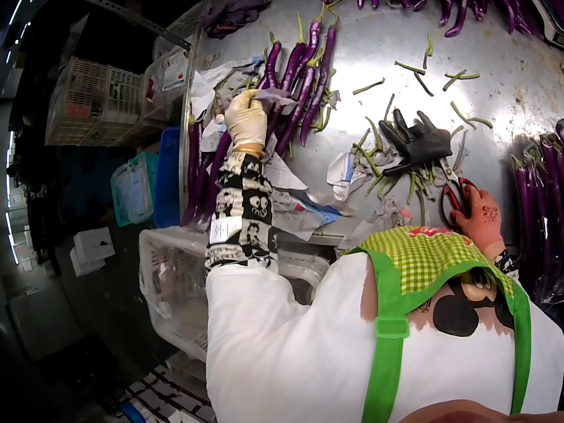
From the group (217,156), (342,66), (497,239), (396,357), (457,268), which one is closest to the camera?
(396,357)

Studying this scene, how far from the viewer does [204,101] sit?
582 millimetres

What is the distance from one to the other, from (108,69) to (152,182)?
818 millimetres

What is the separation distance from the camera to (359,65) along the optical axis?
44.7cm

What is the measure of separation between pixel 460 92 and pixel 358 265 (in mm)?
456

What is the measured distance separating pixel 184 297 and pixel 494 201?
99.3cm

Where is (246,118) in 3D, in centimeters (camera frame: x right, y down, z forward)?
(-6.1, -15.6, 37.2)

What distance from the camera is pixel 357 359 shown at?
159mm

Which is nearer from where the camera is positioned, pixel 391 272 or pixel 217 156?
pixel 391 272

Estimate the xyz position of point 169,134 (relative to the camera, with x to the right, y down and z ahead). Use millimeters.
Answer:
(-720, -483, 1311)

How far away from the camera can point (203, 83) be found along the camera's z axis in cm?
56.0

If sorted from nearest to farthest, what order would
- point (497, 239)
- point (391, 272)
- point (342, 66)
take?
1. point (391, 272)
2. point (497, 239)
3. point (342, 66)

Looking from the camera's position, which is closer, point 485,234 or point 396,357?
point 396,357

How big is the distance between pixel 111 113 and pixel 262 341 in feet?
4.948

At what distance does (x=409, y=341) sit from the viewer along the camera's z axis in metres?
0.152

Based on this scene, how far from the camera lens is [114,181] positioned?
152.1cm

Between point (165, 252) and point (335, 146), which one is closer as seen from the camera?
point (335, 146)

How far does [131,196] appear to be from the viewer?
4.680ft

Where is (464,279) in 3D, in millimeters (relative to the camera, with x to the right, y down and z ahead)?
(198, 76, 191)

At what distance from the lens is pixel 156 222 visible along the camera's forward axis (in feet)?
4.357

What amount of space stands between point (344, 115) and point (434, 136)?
0.206 meters

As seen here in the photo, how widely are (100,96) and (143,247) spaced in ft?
3.400

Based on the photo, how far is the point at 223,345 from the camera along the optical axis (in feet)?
0.723
